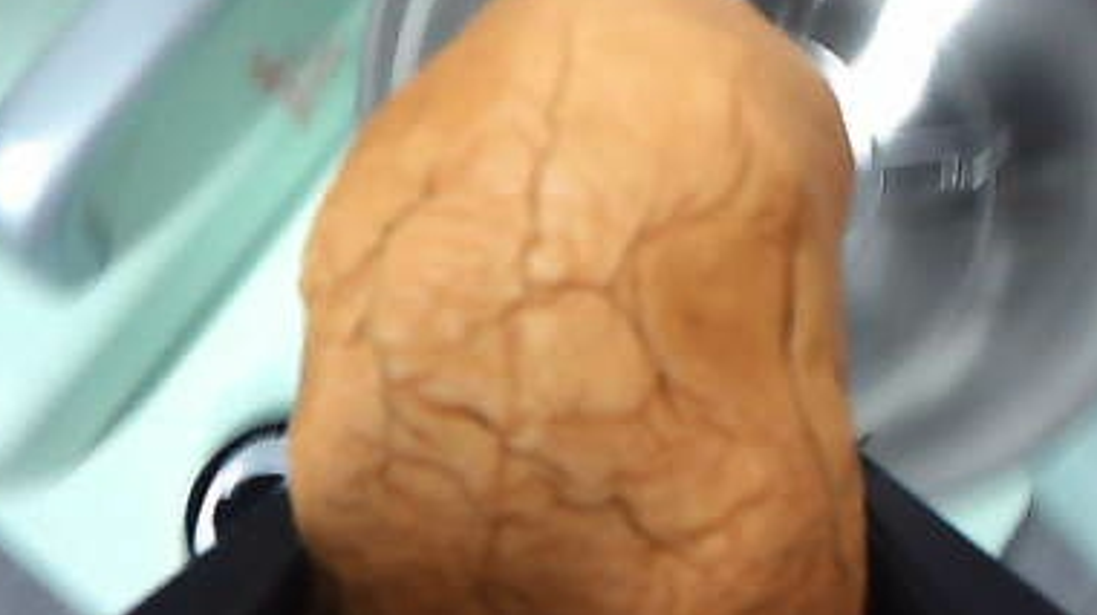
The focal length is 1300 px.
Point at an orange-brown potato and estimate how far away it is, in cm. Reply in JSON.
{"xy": [578, 509], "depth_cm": 9.6}
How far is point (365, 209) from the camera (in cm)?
10.7
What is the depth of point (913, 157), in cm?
29.2
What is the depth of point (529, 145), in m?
0.104
